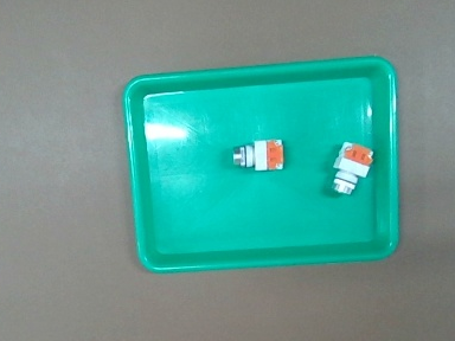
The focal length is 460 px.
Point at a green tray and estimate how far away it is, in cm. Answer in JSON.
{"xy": [186, 204], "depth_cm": 61.5}
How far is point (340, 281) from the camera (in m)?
0.62
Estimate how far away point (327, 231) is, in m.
0.61
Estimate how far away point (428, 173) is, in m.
0.59
